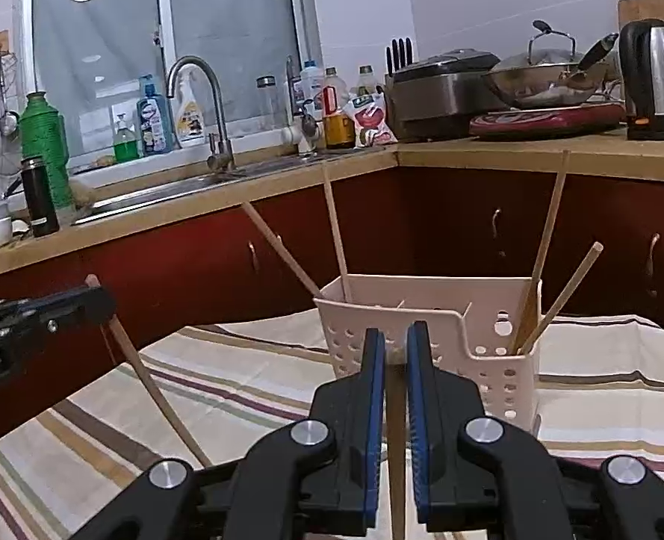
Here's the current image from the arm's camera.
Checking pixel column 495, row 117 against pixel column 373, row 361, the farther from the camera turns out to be pixel column 495, row 117.
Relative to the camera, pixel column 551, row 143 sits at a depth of 80.6 cm.
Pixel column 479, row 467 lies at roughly 7.5 cm from the camera.
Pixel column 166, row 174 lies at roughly 139.4 cm from the camera.
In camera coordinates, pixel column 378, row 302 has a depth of 42.1 cm.
